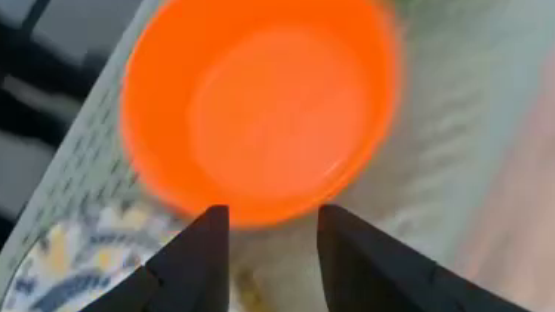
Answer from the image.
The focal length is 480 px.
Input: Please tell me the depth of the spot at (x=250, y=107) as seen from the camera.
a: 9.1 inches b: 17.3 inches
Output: a
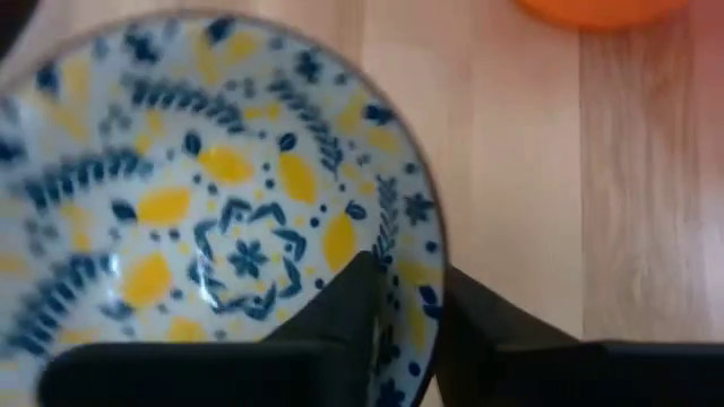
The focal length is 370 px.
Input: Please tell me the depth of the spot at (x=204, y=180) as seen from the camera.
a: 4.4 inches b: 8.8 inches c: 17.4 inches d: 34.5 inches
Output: a
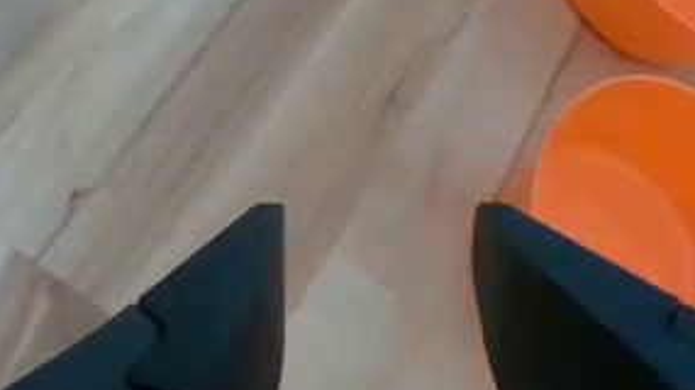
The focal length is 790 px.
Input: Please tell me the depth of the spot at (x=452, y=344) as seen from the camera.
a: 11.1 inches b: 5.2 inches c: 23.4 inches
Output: a
